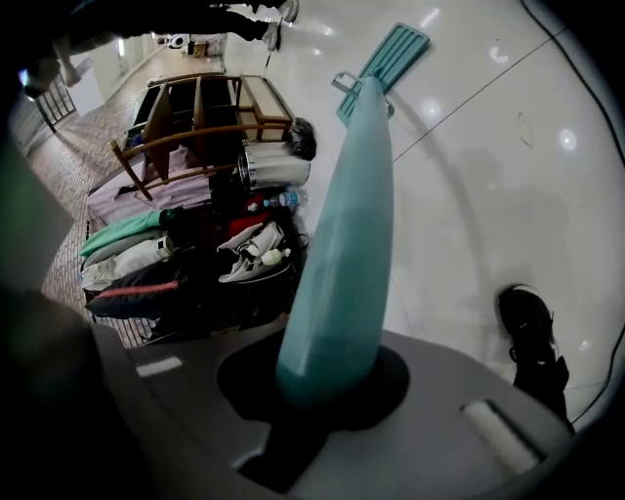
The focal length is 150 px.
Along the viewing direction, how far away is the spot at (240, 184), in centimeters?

78.5 centimeters.

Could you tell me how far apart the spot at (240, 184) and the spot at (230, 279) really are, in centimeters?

55.3 centimeters.

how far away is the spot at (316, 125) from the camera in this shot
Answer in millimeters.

495 millimeters.

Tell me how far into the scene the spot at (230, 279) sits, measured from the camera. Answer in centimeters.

60.9 centimeters.

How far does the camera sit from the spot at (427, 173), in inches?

10.6 inches.

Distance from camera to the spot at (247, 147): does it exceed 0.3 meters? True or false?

True.

